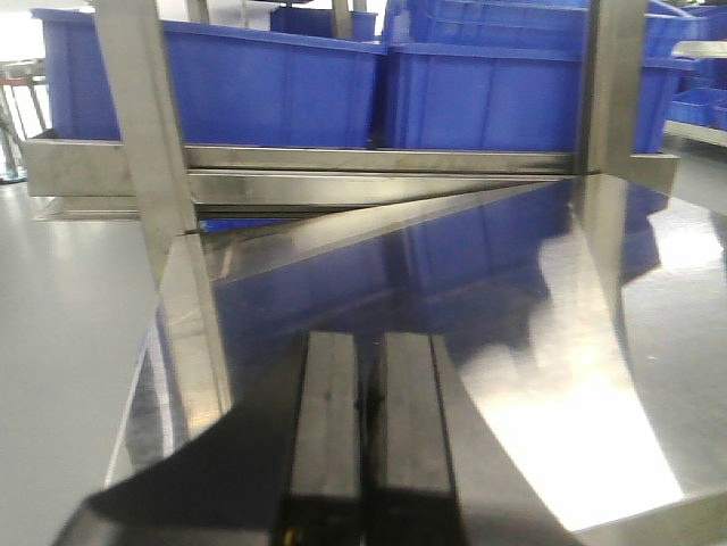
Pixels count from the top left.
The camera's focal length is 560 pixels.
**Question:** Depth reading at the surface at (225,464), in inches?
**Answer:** 2.8

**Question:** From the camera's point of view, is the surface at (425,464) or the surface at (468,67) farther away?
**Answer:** surface at (468,67)

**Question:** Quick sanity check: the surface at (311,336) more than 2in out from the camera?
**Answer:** yes

